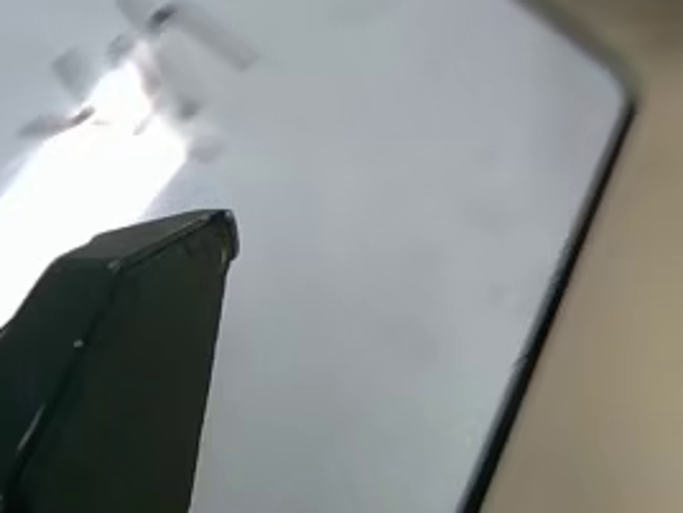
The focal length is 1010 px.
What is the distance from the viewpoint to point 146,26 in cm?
23.3

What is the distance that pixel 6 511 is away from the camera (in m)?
0.063

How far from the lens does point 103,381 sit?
0.073 metres

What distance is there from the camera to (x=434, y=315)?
231 millimetres

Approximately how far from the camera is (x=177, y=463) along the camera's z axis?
0.088 m

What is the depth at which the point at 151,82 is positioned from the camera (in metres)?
0.227

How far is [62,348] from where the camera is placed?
71mm

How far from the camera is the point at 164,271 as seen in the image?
8.6 centimetres

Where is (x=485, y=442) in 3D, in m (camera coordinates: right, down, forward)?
(0.032, 0.041, 0.223)

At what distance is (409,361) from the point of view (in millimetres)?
224
